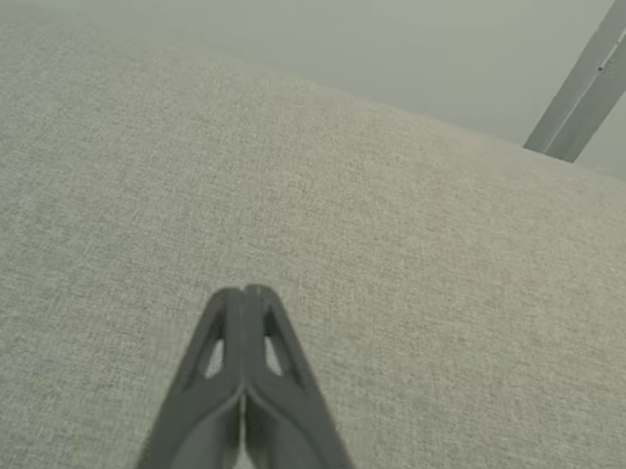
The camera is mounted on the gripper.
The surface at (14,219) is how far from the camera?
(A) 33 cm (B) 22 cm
B
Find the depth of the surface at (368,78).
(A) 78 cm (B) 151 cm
A
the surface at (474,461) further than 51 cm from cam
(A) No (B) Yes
A
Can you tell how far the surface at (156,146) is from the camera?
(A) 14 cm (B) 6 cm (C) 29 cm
C
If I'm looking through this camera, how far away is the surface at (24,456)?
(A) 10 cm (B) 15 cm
B
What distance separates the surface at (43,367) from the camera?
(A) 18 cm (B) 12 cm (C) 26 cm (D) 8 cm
A
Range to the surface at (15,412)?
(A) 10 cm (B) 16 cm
B
